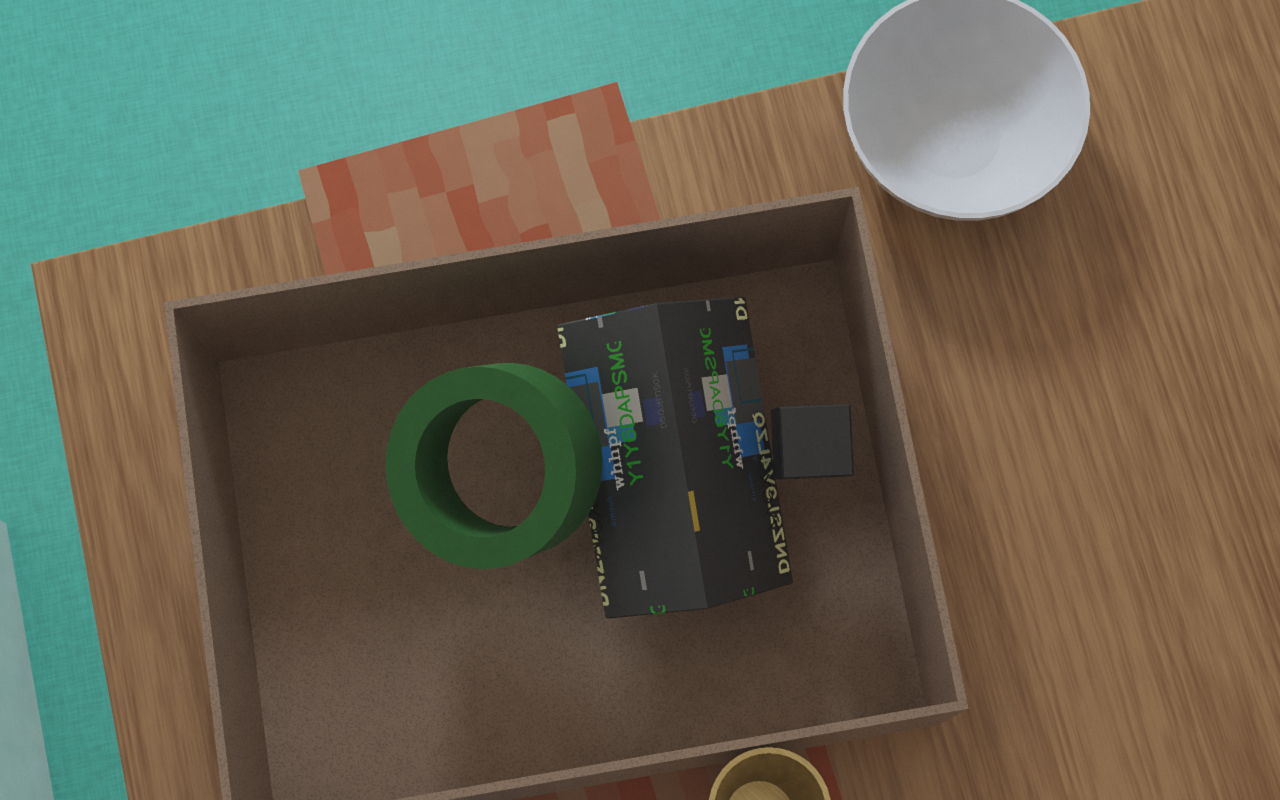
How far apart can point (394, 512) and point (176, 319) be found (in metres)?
0.182

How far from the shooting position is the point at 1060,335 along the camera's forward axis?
1.212 meters

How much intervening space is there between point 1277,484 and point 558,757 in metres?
0.468

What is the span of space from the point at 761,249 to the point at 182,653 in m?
0.426

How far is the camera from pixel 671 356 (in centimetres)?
106.2

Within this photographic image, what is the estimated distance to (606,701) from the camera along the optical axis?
115.7 cm

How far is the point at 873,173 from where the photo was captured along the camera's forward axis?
1177 millimetres

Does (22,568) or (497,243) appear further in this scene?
(22,568)

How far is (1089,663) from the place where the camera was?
1163 millimetres

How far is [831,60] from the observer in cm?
197.9

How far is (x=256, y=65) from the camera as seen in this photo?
198.4 centimetres

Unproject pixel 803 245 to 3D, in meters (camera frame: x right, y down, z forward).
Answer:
(0.100, -0.094, 1.183)

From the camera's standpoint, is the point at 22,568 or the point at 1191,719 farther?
the point at 22,568

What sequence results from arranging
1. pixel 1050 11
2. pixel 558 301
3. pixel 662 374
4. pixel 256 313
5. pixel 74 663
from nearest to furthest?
pixel 662 374 < pixel 256 313 < pixel 558 301 < pixel 74 663 < pixel 1050 11

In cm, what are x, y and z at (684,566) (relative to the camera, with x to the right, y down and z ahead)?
(2.4, 9.1, 106.2)

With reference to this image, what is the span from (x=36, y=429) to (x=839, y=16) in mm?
904

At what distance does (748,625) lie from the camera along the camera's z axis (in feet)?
3.830
